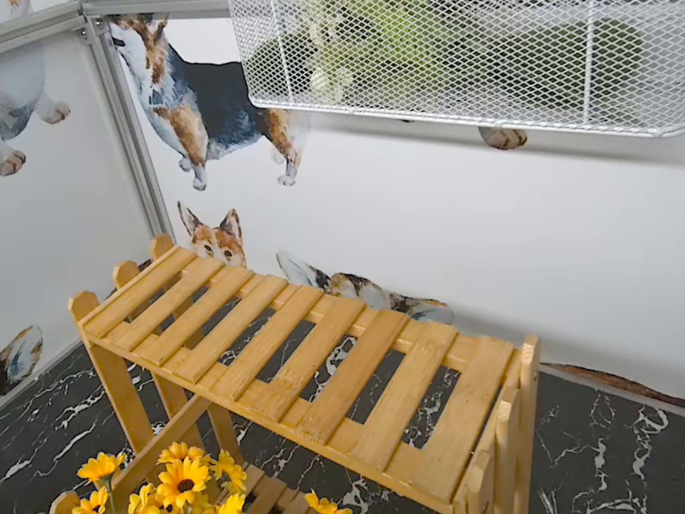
distance camera to the point at [254, 252] ... 90.2 cm.
estimated 3D distance, the point at [514, 3] to the point at [489, 421] ... 27.0 cm.
depth of the point at [514, 3] ... 38.6 cm.
the point at [7, 8] distance from lens ... 69.8 cm.
the point at [403, 399] observed depth ... 28.9 cm.
distance from camera to the point at [489, 421] ... 27.2 cm.
the point at [557, 191] distance to camera ... 58.9 cm.
